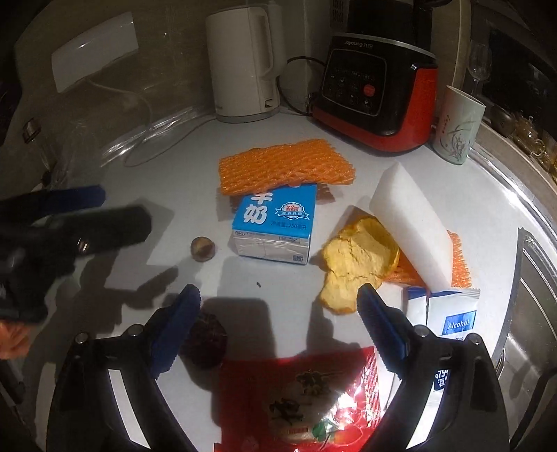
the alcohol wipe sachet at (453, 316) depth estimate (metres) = 0.124
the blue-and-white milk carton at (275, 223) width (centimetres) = 6.5
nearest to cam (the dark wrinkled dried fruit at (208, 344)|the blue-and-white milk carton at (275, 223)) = dark wrinkled dried fruit
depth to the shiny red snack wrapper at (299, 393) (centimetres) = 11.9
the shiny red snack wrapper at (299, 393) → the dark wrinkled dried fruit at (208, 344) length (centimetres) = 7.5
